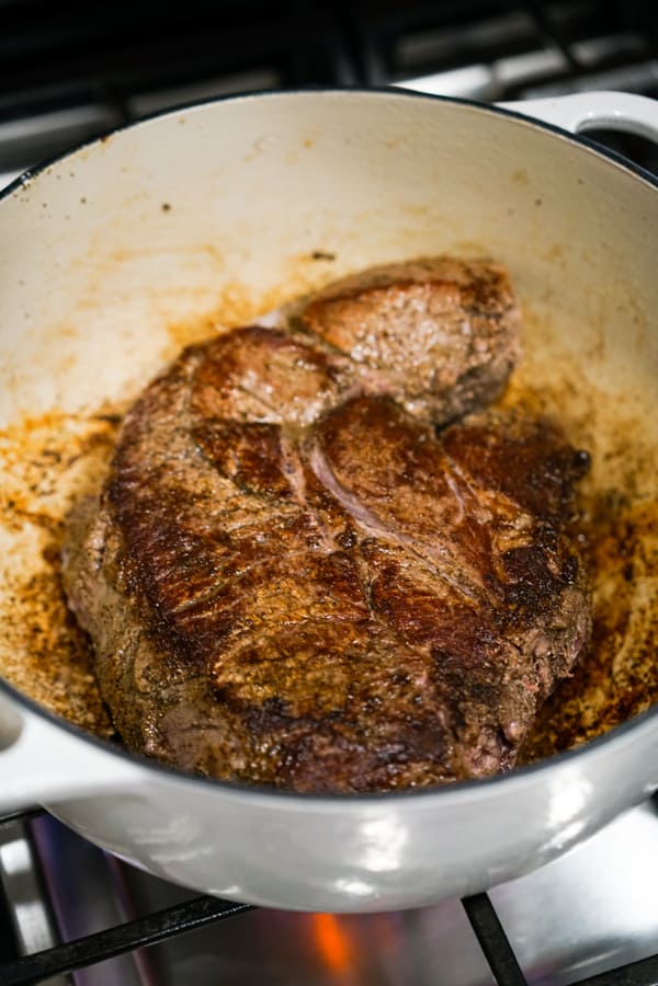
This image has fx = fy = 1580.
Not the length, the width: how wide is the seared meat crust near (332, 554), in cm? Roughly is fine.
18 centimeters

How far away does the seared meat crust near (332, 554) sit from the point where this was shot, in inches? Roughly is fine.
21 inches

